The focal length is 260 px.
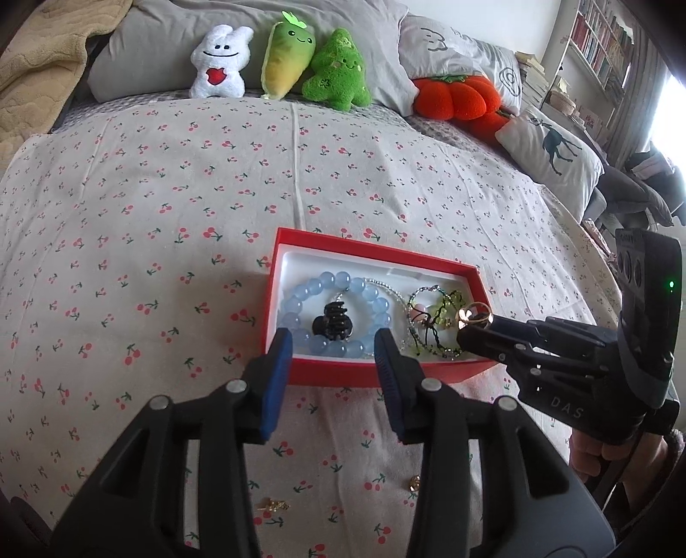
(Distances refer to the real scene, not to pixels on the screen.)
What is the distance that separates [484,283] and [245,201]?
29.3 centimetres

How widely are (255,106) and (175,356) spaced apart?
361 millimetres

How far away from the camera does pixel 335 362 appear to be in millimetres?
131

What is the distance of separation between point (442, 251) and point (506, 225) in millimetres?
240

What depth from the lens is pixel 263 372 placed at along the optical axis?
3.33 inches

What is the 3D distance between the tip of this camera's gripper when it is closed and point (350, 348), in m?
0.030

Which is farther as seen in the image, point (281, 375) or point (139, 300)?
point (139, 300)

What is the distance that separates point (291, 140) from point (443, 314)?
11.16 inches

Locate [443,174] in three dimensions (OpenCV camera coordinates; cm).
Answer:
(19.0, -16.2, 39.6)

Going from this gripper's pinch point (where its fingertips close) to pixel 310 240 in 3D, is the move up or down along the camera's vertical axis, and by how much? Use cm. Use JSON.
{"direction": "up", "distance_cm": 5.6}

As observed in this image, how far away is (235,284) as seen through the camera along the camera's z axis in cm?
20.1

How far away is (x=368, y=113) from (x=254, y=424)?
0.633 metres

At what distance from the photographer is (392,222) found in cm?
28.8

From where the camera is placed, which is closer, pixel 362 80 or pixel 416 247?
pixel 416 247

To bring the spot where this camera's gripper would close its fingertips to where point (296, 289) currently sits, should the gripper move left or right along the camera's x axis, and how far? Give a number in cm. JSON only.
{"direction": "left", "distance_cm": 2.2}

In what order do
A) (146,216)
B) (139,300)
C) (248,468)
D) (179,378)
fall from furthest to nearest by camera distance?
(146,216) → (139,300) → (179,378) → (248,468)

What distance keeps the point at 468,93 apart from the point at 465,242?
60.3 centimetres

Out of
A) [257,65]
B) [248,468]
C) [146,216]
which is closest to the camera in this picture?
[248,468]

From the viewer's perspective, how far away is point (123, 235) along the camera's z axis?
19.3 centimetres

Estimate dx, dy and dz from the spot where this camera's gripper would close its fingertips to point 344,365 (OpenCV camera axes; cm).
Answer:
(0.7, 1.5, 0.3)

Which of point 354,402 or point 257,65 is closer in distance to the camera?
point 354,402

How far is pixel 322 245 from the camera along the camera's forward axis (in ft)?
0.621

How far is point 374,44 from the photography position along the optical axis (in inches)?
18.78

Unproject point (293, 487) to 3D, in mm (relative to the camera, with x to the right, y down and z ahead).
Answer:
(-23, 134, 121)

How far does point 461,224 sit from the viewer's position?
35.6 centimetres

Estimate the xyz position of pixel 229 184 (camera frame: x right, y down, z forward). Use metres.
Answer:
(-0.116, -0.098, 0.273)

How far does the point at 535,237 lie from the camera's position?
1.366ft
